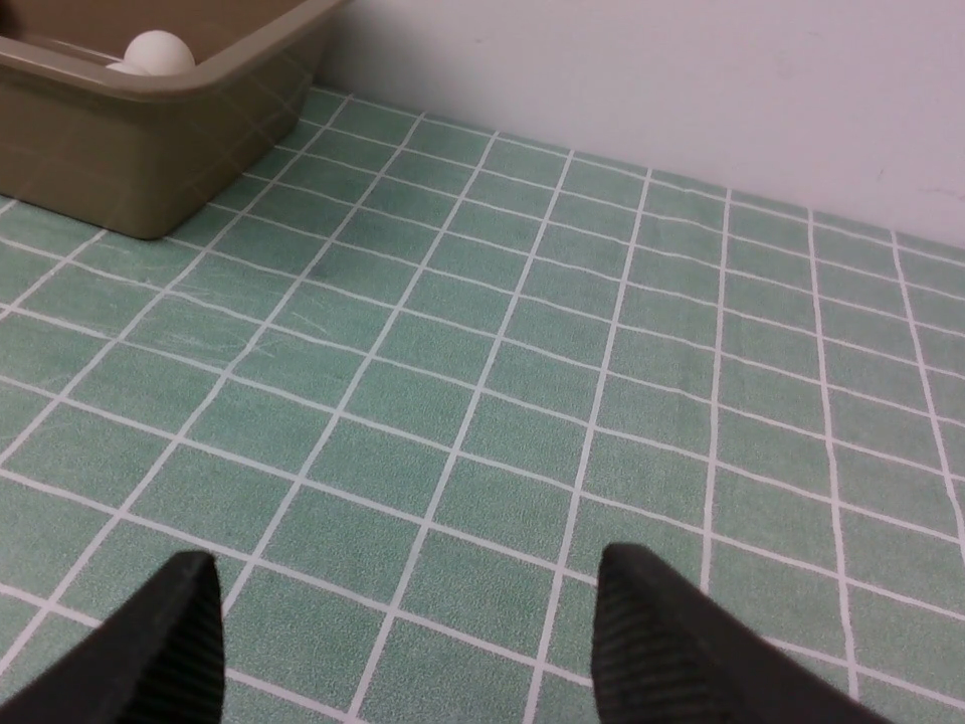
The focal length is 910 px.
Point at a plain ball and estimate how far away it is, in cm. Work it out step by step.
Position in the image: (158, 53)
Edges: (126, 52), (190, 52)
Apparent size = 190 - 126 = 64 px
True size ≈ 3.6 cm
Distance from the camera = focal length * true size / apparent size = 910 * 3.6 / 64 = 51.2 cm
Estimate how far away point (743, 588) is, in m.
0.32
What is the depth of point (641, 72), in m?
0.53
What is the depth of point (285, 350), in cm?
38.2
